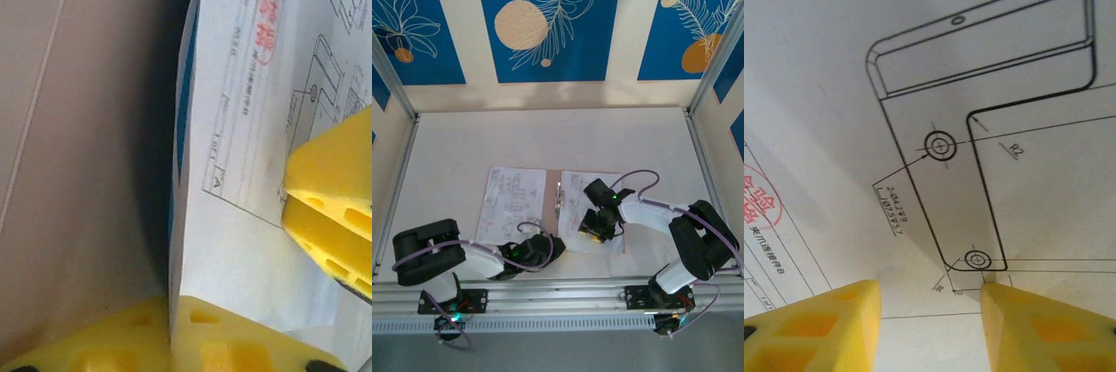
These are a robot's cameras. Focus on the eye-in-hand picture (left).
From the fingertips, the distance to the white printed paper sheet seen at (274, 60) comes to 8.6 cm.
